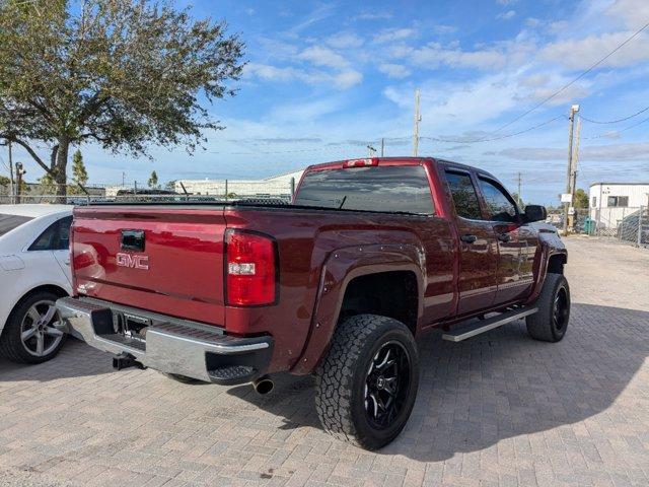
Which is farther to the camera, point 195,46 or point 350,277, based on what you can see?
point 195,46

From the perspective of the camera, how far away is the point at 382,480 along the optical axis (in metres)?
3.10

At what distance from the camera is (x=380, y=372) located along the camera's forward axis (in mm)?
3512

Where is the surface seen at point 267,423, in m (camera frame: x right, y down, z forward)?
(-0.42, 1.31, 3.86)

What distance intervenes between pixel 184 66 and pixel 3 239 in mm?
12546

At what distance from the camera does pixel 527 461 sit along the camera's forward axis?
336 cm

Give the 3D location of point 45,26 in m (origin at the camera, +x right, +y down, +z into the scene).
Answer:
(-7.60, -5.89, 14.45)

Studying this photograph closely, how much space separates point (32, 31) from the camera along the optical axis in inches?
566

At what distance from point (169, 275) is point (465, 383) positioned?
9.77 feet

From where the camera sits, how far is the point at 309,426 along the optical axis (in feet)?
12.5

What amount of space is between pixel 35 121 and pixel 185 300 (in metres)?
17.3

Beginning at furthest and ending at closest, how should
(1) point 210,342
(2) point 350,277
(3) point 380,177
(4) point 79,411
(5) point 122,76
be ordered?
(5) point 122,76, (3) point 380,177, (4) point 79,411, (2) point 350,277, (1) point 210,342

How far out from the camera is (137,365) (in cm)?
348

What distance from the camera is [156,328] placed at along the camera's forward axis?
2959 millimetres

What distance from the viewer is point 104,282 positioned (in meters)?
3.55

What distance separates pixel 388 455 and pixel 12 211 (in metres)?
4.57

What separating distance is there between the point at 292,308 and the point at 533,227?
4.08 metres

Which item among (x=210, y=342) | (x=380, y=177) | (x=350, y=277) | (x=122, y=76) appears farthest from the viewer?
(x=122, y=76)

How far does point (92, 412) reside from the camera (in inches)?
157

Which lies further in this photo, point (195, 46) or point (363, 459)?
point (195, 46)

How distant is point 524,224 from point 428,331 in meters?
2.06

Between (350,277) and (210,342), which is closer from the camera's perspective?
(210,342)

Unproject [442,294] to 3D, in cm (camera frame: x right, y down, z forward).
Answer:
(93, 40, 420)
